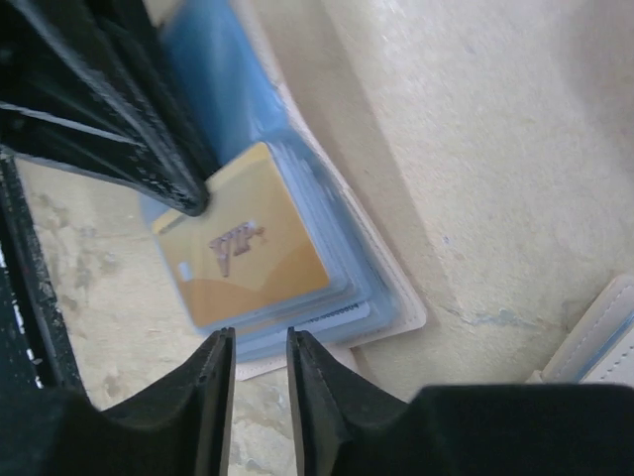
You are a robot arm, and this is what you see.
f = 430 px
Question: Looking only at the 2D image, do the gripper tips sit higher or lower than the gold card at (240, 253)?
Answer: The gripper tips are lower in the 2D image.

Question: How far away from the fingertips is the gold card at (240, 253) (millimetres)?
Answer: The gold card at (240, 253) is 41 millimetres away.

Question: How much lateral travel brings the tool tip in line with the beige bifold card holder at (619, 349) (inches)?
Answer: 4.0 inches to the right, more or less.

